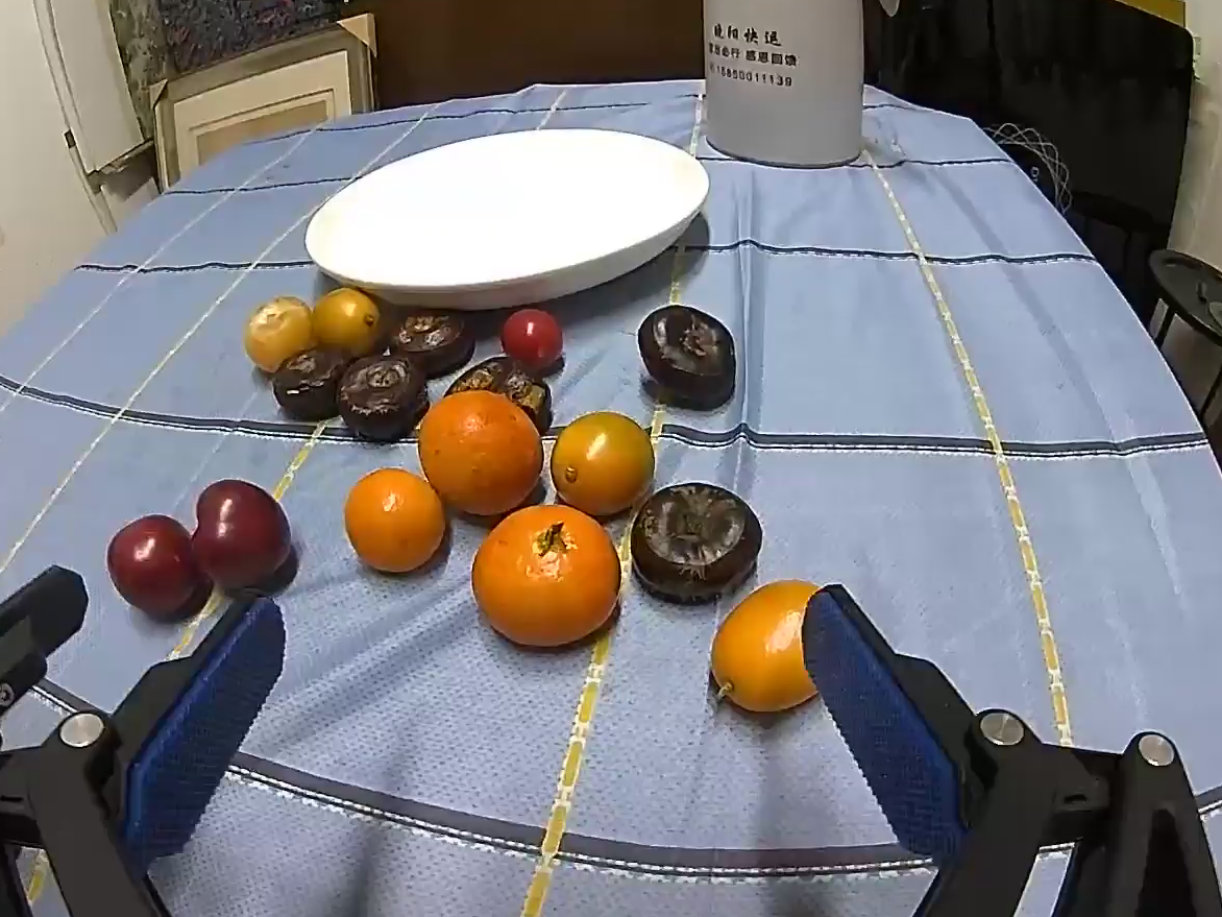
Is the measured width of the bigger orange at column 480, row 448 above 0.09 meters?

Nope.

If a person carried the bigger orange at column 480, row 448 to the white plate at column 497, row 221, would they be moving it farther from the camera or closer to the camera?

Farther.

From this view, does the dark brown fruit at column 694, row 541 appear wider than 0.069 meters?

Nope.

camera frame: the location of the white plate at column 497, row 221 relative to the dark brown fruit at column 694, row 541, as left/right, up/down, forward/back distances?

0.079 meters left; 0.169 meters up; 0.225 meters forward.

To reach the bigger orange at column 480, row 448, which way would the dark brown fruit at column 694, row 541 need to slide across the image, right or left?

Left.

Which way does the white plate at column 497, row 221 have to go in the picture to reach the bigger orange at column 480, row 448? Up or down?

Down.

